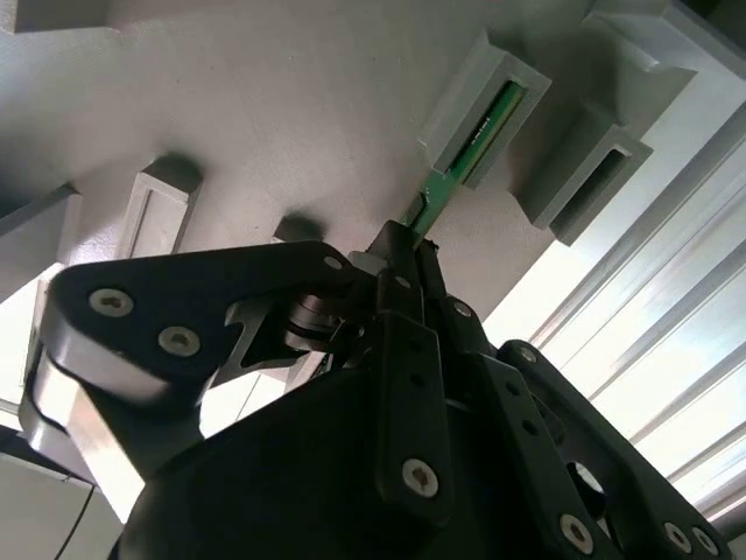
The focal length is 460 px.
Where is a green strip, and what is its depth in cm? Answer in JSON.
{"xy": [438, 187], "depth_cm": 14.7}
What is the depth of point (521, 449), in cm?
7.9
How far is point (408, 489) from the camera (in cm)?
6.3
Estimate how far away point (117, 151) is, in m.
0.156
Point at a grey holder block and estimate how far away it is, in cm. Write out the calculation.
Pixel: (487, 67)
Edge pixels: (438, 171), (516, 58)
Apparent size = √((516 − 438)² + (171 − 58)²) = 137 px
Actual size ≈ 3.5 cm
Depth = focal length × actual size / apparent size = 460 × 3.5 / 137 = 11.8 cm
